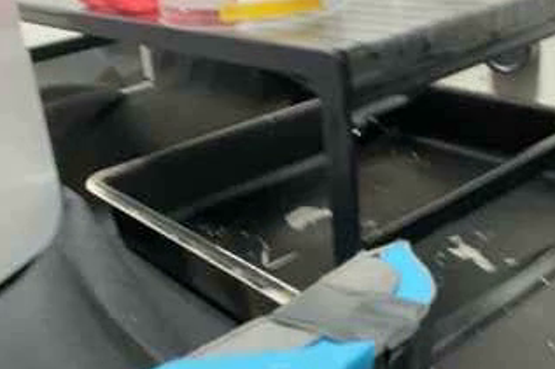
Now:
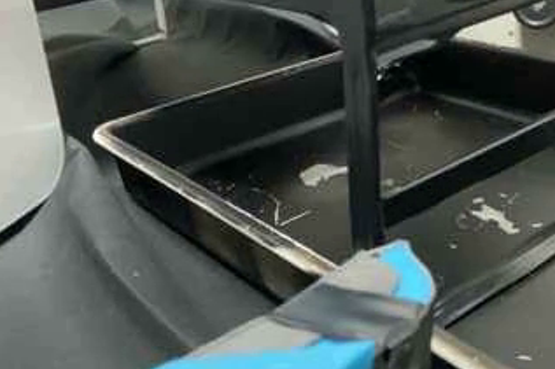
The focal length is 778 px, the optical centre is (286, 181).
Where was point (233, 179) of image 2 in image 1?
[221, 223]
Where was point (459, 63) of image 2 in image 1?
[435, 107]
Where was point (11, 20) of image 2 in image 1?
[10, 77]
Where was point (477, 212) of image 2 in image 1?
[453, 250]
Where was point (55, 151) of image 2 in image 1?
[52, 200]
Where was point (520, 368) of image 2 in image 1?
out of view
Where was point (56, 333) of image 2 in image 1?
out of view
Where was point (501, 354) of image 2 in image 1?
out of view
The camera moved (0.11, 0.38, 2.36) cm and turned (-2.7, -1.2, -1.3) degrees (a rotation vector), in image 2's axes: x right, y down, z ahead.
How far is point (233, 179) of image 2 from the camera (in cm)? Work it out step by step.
Same point in image 1: (221, 223)
Lens distortion: small
With the camera's turn undone = (221, 223) rotated by (2.7, 1.2, 1.3) degrees = (237, 185)
Shift in y = 185 - 179 = 6 px, too small to triangulate
Depth: about 49.1 cm
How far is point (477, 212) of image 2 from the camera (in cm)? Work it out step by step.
Same point in image 1: (453, 250)
Lens distortion: small
With the camera's turn undone = (453, 250) rotated by (2.7, 1.2, 1.3) degrees = (468, 217)
Shift in x = 468 - 477 = -9 px, too small to triangulate
Depth: about 42.7 cm
